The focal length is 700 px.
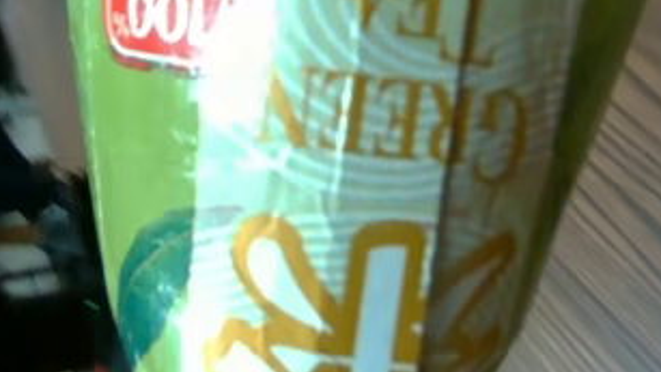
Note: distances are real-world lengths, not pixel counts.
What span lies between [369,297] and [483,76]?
23 millimetres

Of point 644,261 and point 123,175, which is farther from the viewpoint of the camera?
point 644,261

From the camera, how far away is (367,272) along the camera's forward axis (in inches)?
2.58

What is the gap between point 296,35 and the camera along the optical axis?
61mm

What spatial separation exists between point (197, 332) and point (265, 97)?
0.95 inches

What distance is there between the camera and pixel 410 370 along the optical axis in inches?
2.72

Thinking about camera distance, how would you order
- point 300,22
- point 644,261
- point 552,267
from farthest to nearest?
point 552,267, point 644,261, point 300,22

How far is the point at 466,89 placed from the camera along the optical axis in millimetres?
64

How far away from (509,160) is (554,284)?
20.4 cm

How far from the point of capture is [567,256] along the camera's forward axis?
0.254 meters

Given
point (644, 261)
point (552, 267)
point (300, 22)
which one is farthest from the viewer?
point (552, 267)

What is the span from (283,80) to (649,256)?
201mm

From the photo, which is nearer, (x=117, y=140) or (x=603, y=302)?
(x=117, y=140)

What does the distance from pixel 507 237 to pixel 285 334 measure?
24mm

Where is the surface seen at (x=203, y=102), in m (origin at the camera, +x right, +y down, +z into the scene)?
(-0.012, -0.008, 0.065)

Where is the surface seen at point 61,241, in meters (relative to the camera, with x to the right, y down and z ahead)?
(-0.216, 0.044, 0.555)

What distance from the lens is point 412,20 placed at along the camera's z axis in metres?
0.061

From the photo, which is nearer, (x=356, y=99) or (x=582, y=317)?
(x=356, y=99)

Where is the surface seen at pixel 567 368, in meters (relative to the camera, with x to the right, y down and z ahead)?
(0.083, 0.064, 0.257)

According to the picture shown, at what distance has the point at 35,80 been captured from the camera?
30.25 inches

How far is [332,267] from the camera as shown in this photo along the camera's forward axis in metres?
0.065

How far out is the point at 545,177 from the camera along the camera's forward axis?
0.239 ft

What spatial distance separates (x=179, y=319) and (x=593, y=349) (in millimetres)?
211
